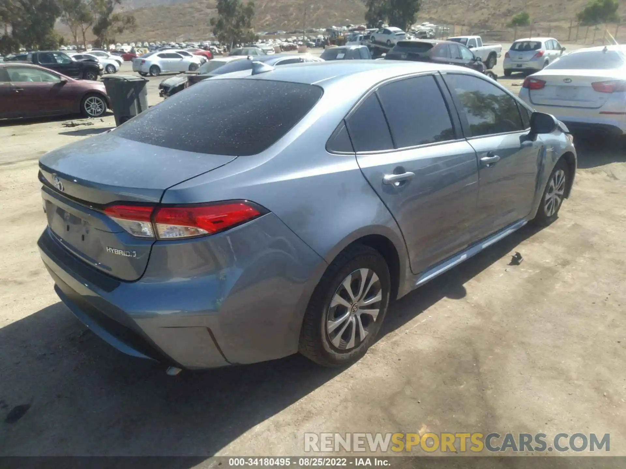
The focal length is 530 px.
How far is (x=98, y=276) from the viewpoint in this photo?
2582 mm

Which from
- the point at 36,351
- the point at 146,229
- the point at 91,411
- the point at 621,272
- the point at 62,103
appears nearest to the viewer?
the point at 146,229

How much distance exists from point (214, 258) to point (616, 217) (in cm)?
493

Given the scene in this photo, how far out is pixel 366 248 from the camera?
2957 mm

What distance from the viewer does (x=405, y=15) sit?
57.8 m

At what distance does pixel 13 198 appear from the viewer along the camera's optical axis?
6.25 m

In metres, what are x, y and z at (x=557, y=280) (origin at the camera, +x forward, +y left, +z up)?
(4.27, -1.97, -0.37)

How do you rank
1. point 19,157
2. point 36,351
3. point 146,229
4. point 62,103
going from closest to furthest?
point 146,229 → point 36,351 → point 19,157 → point 62,103

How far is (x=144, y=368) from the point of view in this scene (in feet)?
10.3

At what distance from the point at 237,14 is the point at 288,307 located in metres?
58.5

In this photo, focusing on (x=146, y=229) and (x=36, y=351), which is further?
(x=36, y=351)

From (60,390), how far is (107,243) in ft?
3.45

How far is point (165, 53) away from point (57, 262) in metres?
31.4

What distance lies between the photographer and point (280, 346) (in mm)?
2672

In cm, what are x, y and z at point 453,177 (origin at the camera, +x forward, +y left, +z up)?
(352, -94, 38)

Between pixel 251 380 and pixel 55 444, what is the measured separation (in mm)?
1039

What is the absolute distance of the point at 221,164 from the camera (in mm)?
2516

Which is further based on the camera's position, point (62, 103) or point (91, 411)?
point (62, 103)

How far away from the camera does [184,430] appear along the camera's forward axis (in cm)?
267

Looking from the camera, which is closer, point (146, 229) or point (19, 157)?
point (146, 229)

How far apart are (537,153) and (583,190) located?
246 centimetres

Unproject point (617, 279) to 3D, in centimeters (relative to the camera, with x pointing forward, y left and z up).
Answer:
(426, -245, -36)

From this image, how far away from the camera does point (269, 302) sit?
2.51 meters
